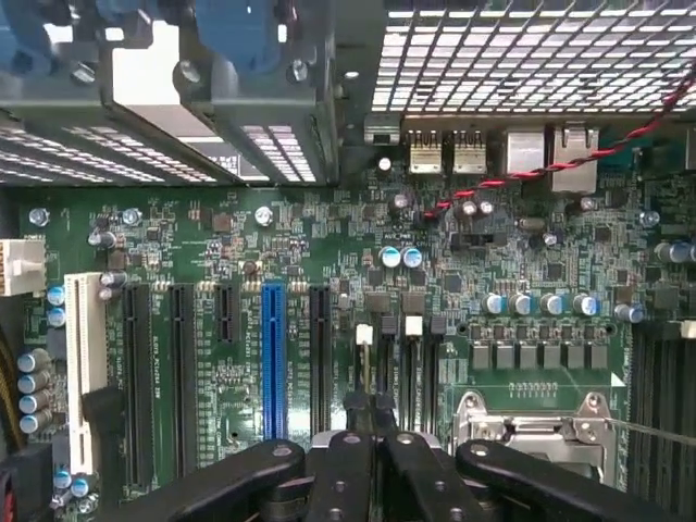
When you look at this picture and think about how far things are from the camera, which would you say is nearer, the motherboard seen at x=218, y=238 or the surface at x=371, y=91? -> surface at x=371, y=91
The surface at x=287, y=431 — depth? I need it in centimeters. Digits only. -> 19
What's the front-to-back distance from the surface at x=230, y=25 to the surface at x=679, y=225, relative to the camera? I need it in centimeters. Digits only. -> 12
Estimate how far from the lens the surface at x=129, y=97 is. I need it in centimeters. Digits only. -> 8
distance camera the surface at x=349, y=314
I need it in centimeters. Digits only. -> 19
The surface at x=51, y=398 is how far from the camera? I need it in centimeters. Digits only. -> 19
